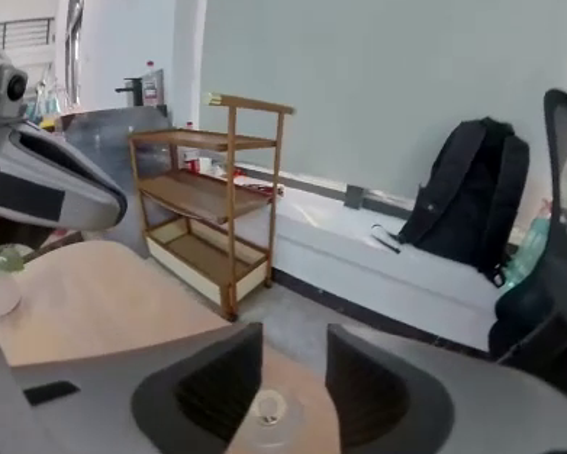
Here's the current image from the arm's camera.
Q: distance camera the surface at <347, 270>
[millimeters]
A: I'd estimate 859 millimeters.
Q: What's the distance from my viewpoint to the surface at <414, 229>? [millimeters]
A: It's about 706 millimeters away.
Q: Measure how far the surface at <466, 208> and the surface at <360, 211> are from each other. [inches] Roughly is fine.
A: Approximately 18 inches.
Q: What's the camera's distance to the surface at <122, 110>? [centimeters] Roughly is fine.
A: 81 centimeters or so.
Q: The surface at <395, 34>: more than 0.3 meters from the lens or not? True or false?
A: True
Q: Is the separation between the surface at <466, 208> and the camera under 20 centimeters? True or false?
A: False
